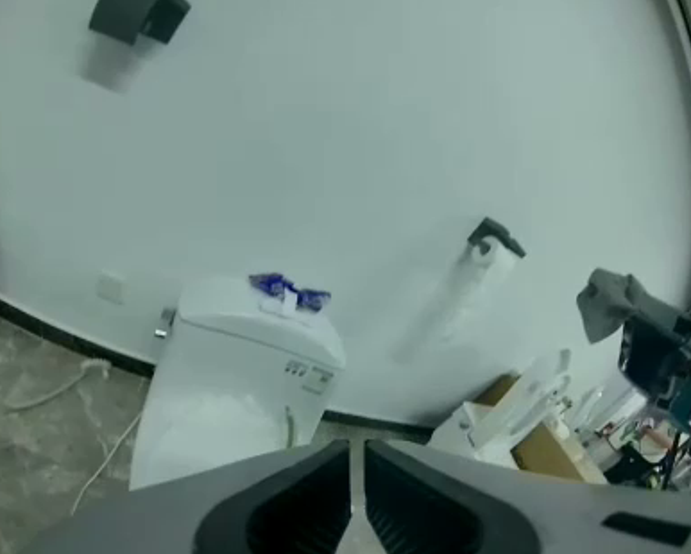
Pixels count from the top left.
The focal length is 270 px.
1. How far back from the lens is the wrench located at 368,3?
not visible
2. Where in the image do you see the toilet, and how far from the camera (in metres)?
237,379, 0.544 m
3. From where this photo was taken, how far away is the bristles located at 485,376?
no bristles in view
